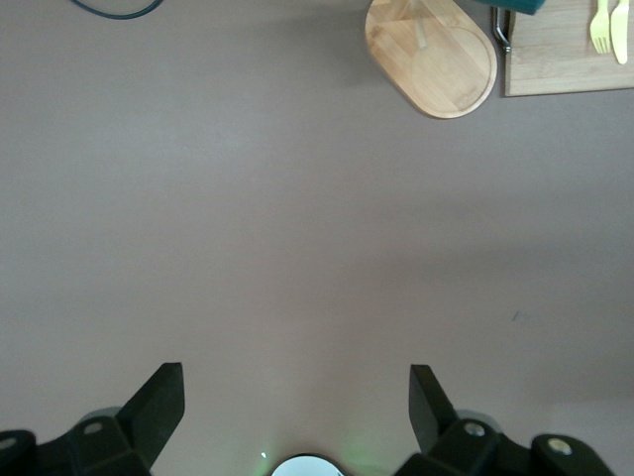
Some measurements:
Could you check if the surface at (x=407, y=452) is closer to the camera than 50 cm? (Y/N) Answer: N
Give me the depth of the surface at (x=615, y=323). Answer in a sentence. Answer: I'd say 65.5 cm.
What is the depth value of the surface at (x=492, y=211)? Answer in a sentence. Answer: The surface at (x=492, y=211) sits about 61.9 cm away.
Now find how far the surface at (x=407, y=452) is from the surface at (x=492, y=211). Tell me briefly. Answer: Straight line: 46.7 cm.
